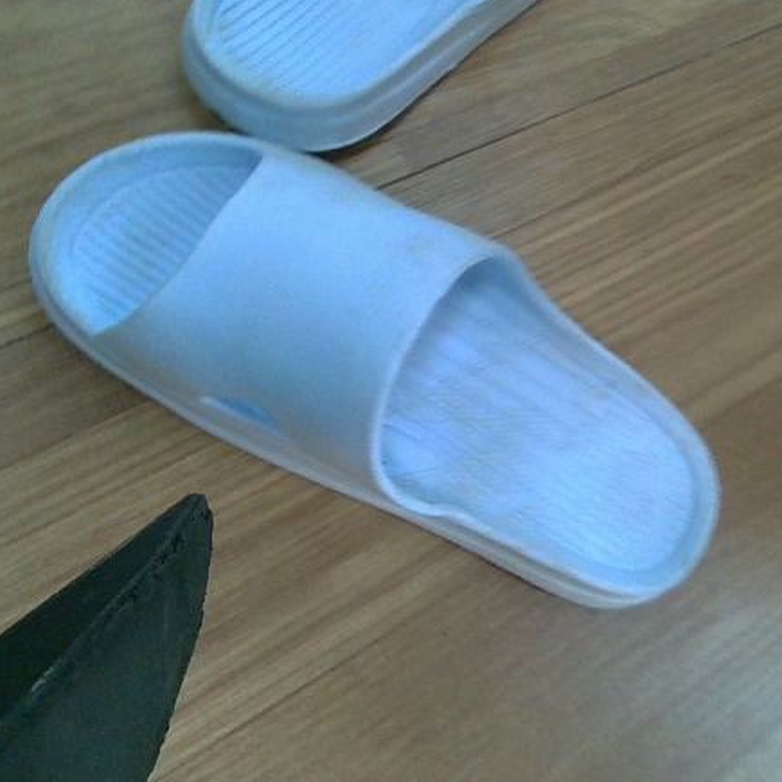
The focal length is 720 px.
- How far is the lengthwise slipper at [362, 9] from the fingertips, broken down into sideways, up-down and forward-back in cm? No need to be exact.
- 4 cm left, 5 cm up and 21 cm forward
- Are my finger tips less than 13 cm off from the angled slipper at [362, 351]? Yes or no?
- Yes
